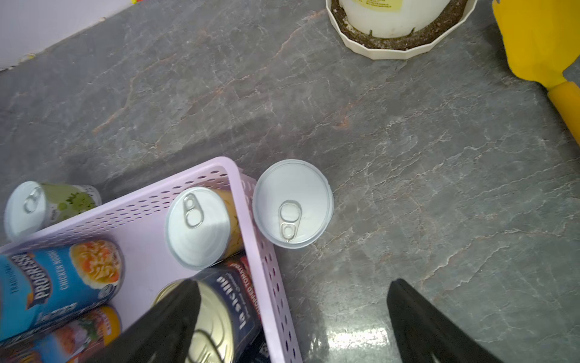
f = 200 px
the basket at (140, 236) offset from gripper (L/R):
Left: 21.4 cm.
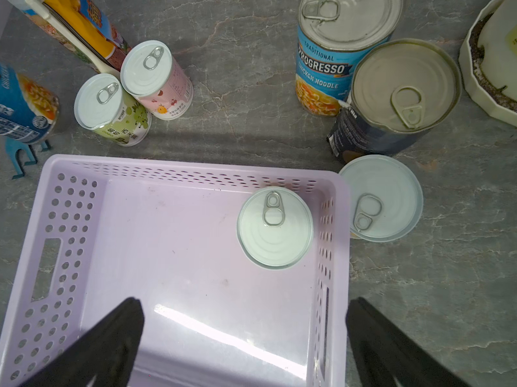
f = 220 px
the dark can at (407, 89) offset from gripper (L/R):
Right: 12.6 cm.
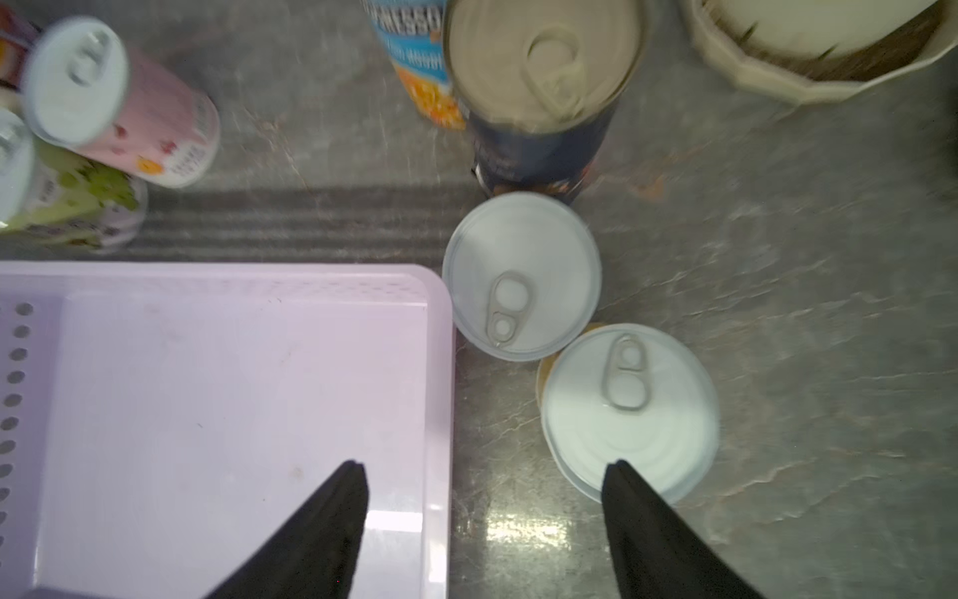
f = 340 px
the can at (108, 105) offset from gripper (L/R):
Left: 21.7 cm.
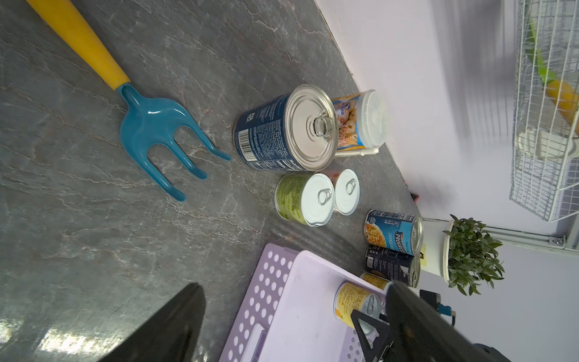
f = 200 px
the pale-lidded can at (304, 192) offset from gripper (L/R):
Right: 1.7 cm.
